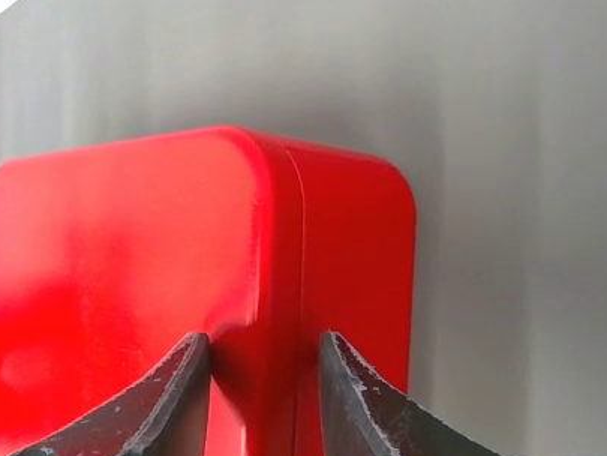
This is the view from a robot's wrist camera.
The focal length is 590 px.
(1) Is it the surface at (180, 53) or the surface at (204, 339) that's closer to the camera?
(a) the surface at (180, 53) (b) the surface at (204, 339)
Solution: (b) the surface at (204, 339)
(2) Work out how far the surface at (140, 114) is from the camera's viewpoint.
(a) 0.20 metres (b) 0.29 metres
Solution: (b) 0.29 metres
(3) Checking: how far is the surface at (36, 47) from my camera right now?
(a) 0.38 metres (b) 0.23 metres
Solution: (a) 0.38 metres
(4) So how far away from us is the surface at (0, 26) in this picture?
(a) 0.42 metres (b) 0.20 metres (c) 0.90 metres
Solution: (a) 0.42 metres
(5) the depth at the surface at (71, 15)?
(a) 0.35 metres (b) 0.83 metres (c) 1.28 metres (d) 0.54 metres
Solution: (a) 0.35 metres
(6) From where this photo was taken, how far away is the surface at (209, 182)?
(a) 0.07 metres (b) 0.15 metres
Solution: (b) 0.15 metres
